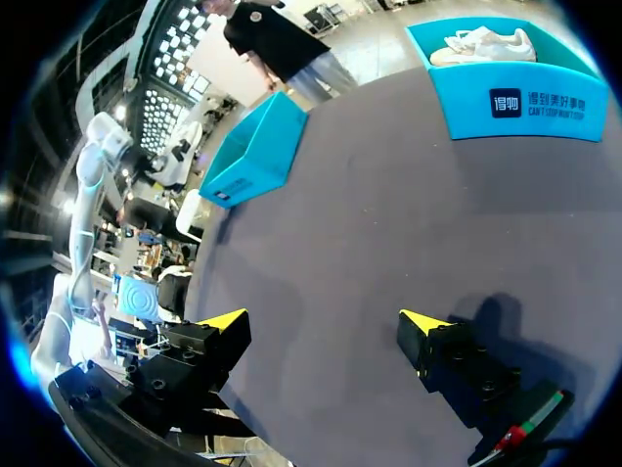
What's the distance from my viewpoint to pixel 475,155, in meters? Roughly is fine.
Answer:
0.23 m
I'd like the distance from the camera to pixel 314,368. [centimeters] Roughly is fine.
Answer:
29 cm
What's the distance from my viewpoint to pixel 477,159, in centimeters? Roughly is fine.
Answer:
22 cm
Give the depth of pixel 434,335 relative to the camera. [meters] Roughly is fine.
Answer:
0.07 m
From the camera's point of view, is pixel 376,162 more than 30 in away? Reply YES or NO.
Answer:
NO
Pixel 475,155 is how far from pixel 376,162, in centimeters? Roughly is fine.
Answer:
19 cm
